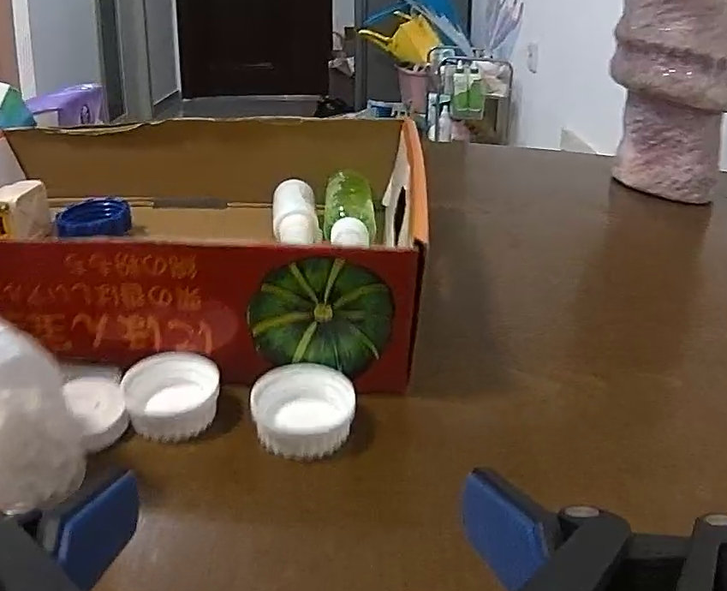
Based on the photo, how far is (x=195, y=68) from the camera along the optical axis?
182.43 inches

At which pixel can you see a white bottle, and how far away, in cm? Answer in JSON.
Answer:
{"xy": [295, 209], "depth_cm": 39.2}

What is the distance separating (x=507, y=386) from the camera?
0.28 meters

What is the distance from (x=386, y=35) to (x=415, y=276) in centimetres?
279.9

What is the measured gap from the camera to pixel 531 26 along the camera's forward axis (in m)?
1.79

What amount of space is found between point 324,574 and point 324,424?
5.9 cm

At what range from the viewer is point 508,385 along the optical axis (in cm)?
28.4

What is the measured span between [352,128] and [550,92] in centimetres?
138.3

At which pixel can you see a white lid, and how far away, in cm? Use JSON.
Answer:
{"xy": [95, 404], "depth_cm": 24.4}

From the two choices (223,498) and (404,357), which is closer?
(223,498)

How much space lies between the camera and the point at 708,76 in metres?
0.47

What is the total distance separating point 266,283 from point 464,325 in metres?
0.12

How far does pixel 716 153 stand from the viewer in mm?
527

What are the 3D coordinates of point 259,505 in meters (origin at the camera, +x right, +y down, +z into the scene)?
(-0.036, 0.074, 0.215)

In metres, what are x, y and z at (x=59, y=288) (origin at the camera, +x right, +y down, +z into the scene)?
(-0.130, -0.004, 0.253)

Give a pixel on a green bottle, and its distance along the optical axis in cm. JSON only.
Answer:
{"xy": [348, 205], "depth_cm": 39.8}

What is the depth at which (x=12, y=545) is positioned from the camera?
0.07 metres

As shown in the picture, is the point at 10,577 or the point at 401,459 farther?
the point at 401,459

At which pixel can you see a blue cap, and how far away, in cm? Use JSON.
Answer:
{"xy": [93, 220], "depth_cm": 40.6}

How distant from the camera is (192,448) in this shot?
23.9 centimetres

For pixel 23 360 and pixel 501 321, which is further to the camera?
pixel 501 321
